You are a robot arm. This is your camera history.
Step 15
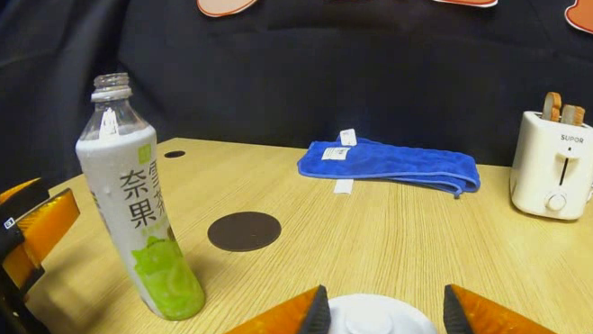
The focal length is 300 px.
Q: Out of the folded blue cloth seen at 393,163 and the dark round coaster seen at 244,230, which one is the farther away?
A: folded blue cloth
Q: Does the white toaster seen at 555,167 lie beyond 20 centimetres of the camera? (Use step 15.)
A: Yep.
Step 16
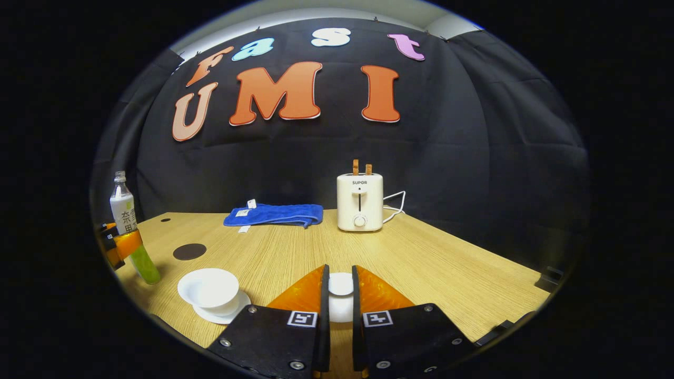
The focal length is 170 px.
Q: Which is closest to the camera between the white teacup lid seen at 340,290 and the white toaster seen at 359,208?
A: white teacup lid
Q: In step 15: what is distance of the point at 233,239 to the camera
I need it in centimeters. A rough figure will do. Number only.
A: 35
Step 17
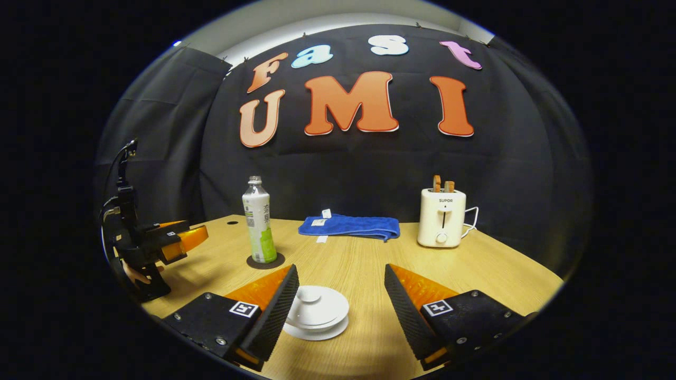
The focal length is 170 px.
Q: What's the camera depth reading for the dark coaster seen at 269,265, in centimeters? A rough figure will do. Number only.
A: 33
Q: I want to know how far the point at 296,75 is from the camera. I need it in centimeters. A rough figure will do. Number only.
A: 62
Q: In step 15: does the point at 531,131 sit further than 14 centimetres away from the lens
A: Yep.
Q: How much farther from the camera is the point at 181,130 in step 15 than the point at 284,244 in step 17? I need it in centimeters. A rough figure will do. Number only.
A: 38
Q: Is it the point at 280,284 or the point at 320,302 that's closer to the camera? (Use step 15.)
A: point at 320,302
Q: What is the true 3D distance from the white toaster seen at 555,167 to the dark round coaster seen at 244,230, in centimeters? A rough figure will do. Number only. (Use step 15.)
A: 45
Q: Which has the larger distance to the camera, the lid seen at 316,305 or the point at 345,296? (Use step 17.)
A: point at 345,296
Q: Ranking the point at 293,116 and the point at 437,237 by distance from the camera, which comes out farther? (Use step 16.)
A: point at 293,116
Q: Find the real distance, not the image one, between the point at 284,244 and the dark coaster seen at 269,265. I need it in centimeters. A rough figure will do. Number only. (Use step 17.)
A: 15
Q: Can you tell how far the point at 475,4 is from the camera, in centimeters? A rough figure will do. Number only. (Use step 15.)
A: 42
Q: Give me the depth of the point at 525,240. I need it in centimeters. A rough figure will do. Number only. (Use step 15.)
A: 28
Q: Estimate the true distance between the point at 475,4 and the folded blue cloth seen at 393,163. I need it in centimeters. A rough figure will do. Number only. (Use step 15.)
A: 43
